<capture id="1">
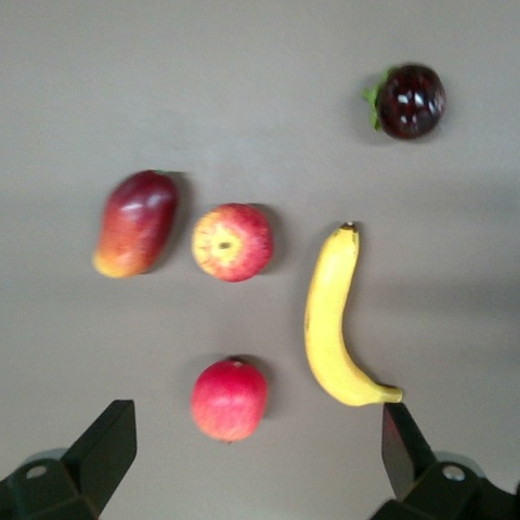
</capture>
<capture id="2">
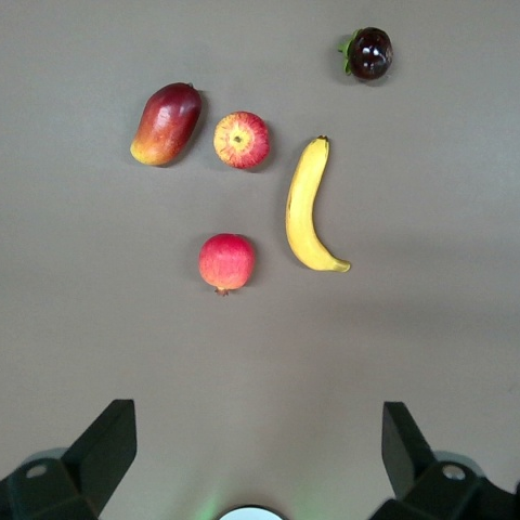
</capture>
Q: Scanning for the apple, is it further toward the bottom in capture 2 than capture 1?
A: no
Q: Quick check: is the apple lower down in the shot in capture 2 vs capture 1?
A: no
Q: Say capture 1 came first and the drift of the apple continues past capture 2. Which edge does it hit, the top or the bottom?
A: the top
